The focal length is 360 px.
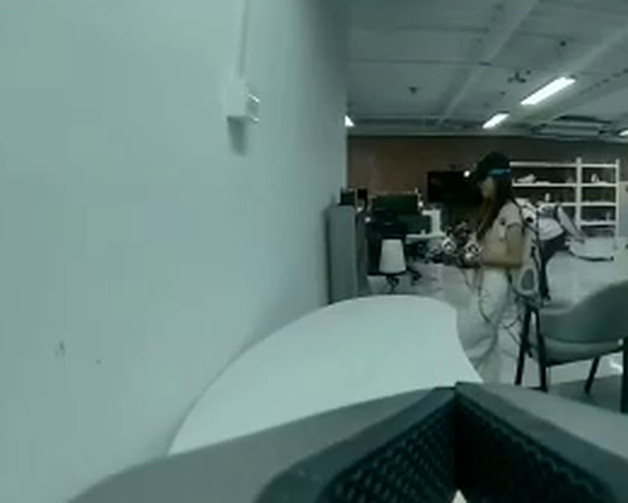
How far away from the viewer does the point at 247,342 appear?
954 millimetres

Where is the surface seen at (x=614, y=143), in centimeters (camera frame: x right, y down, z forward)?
(418.0, -151.3, 386.2)

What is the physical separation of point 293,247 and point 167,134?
0.802 meters

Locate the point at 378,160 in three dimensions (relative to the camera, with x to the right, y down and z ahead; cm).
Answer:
(88.5, -131.4, 520.1)

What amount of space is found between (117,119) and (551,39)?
3695 millimetres

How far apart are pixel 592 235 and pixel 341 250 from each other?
4264 millimetres

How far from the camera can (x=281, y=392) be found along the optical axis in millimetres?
758

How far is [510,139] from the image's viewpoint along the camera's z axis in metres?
4.392

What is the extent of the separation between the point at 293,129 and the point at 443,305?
32.43 inches

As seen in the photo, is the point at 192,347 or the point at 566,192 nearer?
the point at 192,347

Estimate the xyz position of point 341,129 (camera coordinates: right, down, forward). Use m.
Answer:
(0.161, -0.823, 2.437)

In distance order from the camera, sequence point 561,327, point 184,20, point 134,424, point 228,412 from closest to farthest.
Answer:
point 134,424 < point 184,20 < point 228,412 < point 561,327

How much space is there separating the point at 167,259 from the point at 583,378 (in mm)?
2323

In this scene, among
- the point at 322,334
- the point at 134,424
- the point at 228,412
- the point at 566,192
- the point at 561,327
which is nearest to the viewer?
the point at 134,424

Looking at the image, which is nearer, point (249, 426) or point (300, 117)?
point (249, 426)

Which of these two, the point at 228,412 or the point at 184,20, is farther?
the point at 228,412

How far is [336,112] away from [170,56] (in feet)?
5.730

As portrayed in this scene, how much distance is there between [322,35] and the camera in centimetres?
168.1

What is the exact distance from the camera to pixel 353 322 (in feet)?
3.642

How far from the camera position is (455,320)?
1.040 meters

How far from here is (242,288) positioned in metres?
0.942

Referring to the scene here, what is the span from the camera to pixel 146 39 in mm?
520

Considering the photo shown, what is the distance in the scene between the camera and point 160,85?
0.577 metres
